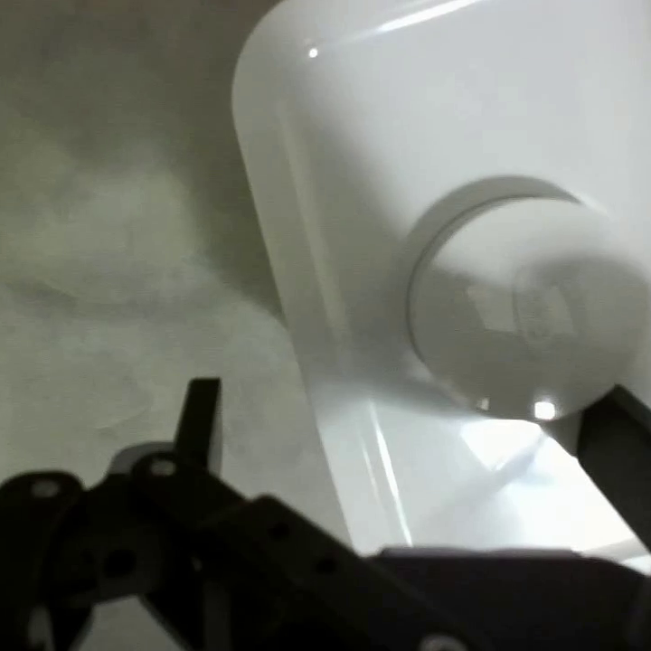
**camera to the round button distance pls**
15.0 cm.

**is the round button thinner than 2.3 cm across
(yes/no)**
No.

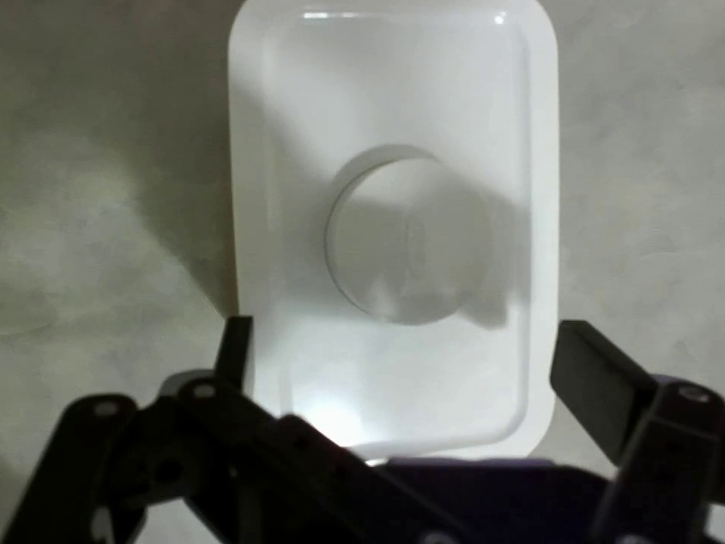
**camera to the round button distance pls**
17.0 cm.

